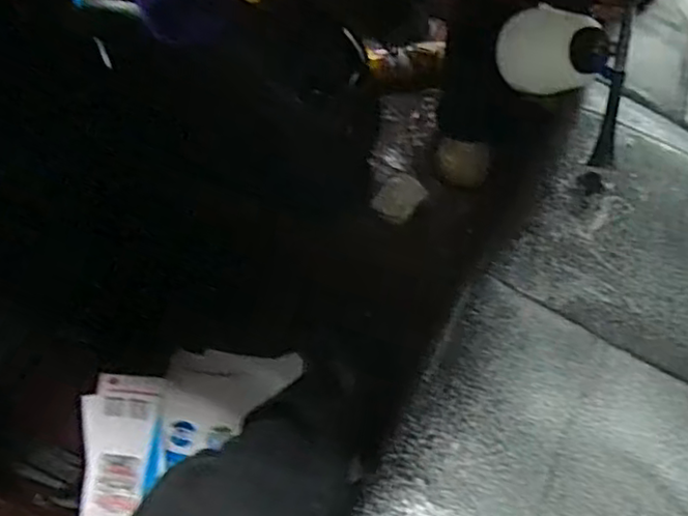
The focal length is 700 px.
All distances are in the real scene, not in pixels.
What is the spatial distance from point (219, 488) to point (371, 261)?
59.0 centimetres

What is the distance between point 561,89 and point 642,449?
503 mm

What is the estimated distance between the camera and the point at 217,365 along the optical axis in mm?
1146

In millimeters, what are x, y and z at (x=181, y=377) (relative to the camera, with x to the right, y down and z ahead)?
(-243, 185, 1136)

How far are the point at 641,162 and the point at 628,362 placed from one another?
277 millimetres

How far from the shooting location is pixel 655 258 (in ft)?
2.712

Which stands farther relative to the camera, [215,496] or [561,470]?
[561,470]

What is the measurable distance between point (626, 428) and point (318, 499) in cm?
34.5

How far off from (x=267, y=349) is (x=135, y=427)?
224 millimetres

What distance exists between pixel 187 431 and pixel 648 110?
2.692 feet

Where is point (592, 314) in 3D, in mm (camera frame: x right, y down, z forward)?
(297, 68, 805)

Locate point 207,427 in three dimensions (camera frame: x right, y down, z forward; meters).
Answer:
(-0.196, 0.253, 1.088)

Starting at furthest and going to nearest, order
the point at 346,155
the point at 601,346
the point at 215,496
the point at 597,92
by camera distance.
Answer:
1. the point at 346,155
2. the point at 597,92
3. the point at 601,346
4. the point at 215,496

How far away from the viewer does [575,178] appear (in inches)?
34.35

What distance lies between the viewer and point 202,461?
2.153 ft

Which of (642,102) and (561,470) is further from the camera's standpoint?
(642,102)

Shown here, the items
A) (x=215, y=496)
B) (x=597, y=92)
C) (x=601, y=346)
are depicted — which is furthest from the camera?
(x=597, y=92)

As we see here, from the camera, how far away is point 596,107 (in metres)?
0.935

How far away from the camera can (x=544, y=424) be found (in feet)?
2.438

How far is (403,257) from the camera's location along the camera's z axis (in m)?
1.182

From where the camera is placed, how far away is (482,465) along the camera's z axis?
717mm

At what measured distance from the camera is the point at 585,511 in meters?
0.705

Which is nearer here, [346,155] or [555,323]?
[555,323]
